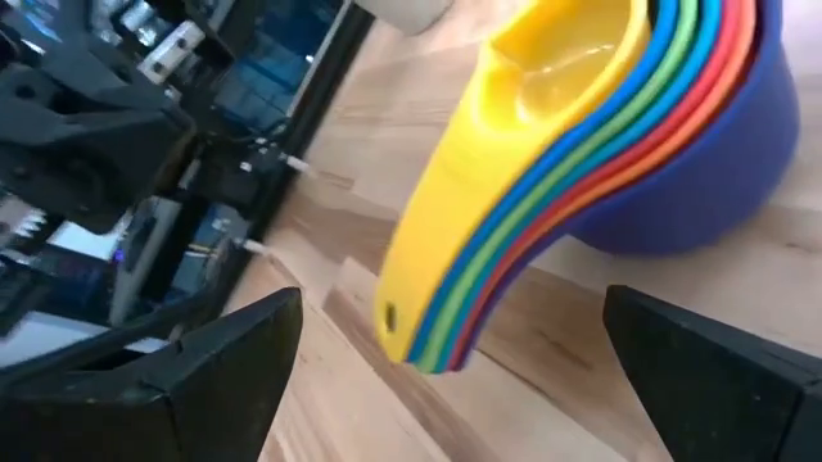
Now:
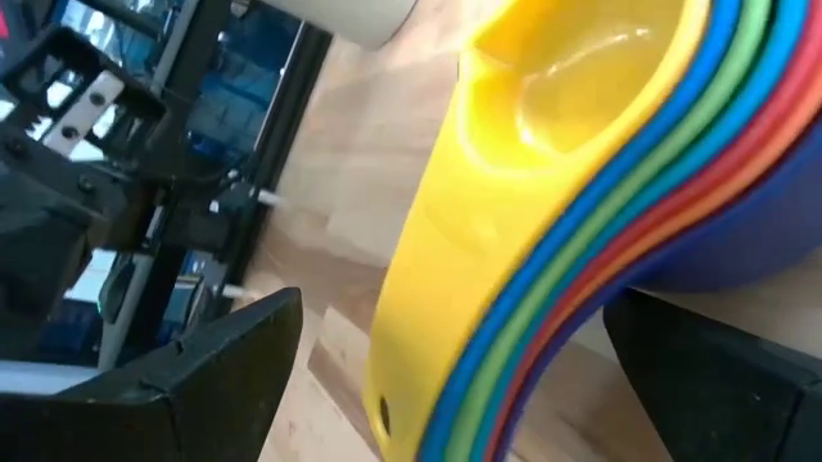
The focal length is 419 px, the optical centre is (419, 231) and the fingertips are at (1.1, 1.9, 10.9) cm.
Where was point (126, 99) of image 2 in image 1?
[202, 46]
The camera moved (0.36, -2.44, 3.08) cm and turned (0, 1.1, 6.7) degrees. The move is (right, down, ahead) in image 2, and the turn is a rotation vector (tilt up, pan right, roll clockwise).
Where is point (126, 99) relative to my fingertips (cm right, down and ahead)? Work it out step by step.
Match in image 1: (202, 46)
Lens distortion: small
Corrected for the turn = (202, 46) rotated by (0, -1.1, -6.7) degrees = (171, 71)
Shift in x = 171 - 126 = 45 px
Pixels from centre = 171 - 419 = -248 px
Depth = (focal length * move right - pixels from centre * move ahead) / shift = (419 * 0.36 - (-248) * 3.08) / 45 = (150.84 - (-763.84)) / 45 = 914.68 / 45 = 20.3 cm
Right of the camera ~ -14.4 cm
Down from the camera ~ -6.5 cm
Offset = (right, down, depth) - fingertips = (-14.4, -6.5, 20.3) - (1.1, 1.9, 10.9) = (-15.5, -8.4, 9.4) cm
Would the fingertips close on that exact spot? no
